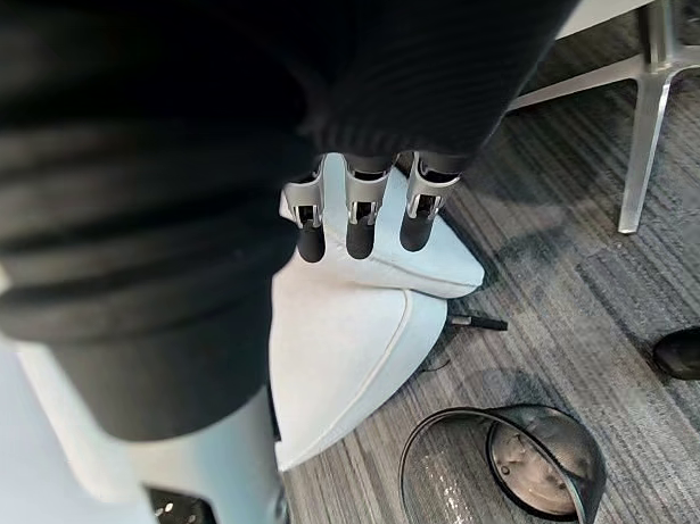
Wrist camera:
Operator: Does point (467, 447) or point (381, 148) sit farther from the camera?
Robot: Point (467, 447)
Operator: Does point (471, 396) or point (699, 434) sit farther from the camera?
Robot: Point (471, 396)
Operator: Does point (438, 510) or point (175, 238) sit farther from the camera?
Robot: Point (438, 510)
